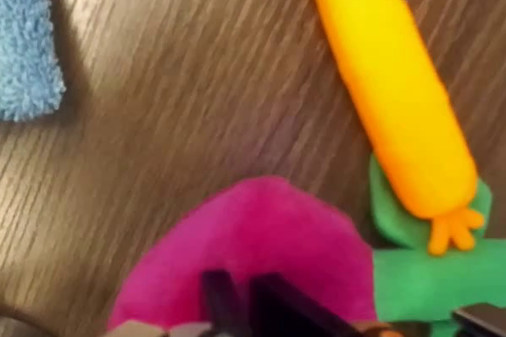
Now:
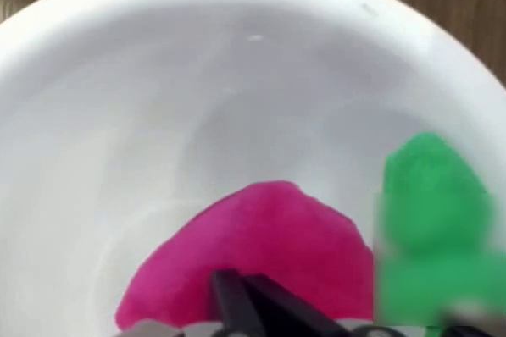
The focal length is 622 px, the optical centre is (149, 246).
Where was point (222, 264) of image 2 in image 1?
moved
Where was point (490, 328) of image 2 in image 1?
on the gripper
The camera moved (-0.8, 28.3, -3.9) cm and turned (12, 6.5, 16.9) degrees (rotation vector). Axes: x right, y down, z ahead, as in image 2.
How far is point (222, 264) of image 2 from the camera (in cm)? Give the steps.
Same point in image 1: it moved, so can't triangulate
Depth by eye ≈ 16.7 cm
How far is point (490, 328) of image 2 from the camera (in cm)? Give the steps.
Same point in image 1: it moves with the camera, so can't triangulate
Depth by eye ≈ 12.1 cm
